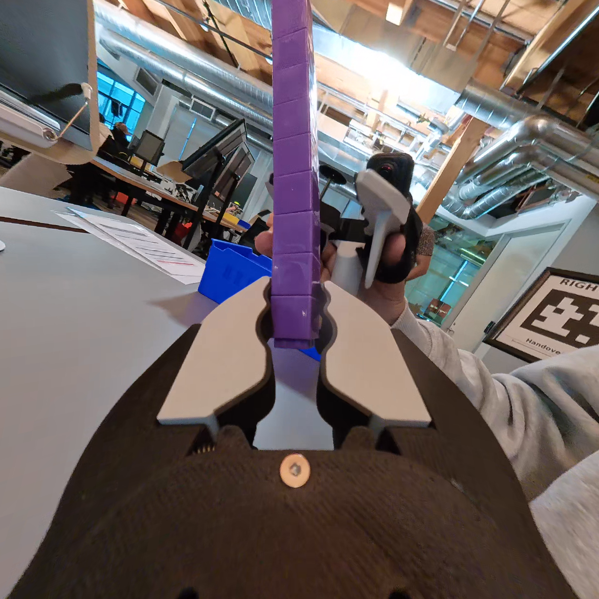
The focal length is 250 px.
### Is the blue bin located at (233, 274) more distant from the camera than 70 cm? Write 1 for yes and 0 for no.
0

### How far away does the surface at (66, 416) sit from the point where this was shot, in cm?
15.9 cm

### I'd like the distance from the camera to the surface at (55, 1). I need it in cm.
25.7 cm

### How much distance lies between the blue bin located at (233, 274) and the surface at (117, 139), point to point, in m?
4.555 m

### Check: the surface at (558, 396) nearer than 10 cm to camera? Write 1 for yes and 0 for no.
0

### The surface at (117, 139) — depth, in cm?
356.5 cm

